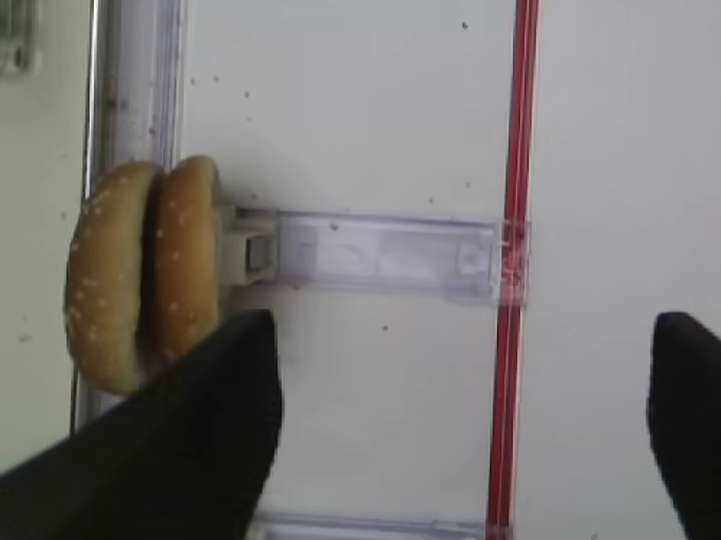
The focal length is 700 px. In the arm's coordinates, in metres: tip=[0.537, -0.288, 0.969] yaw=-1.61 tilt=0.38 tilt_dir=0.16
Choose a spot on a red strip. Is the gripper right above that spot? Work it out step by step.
Red strip: pixel (499, 425)
Spot straight below the gripper: (497, 242)
Offset right in the picture: about 0.001 m
Offset up in the picture: about -0.084 m
Picture right, in the arm's axes = (cos(yaw), sin(yaw)) = (cos(-1.61), sin(-1.61)) = (-0.039, -0.999)
Picture up, in the arm's axes = (-sin(yaw), cos(yaw)) = (0.999, -0.039)
Move = offset right * picture right + offset up * picture up = 0.001 * (-0.039, -0.999) + (-0.084) * (0.999, -0.039) = (-0.084, 0.002) m
Goal = tip + move = (0.537, -0.288) + (-0.084, 0.002) = (0.453, -0.286) m
Distance to move = sqrt((-0.084)^2 + 0.002^2) = 0.084 m
Lined up (within 0.02 m)? 0.084 >= 0.02, so no
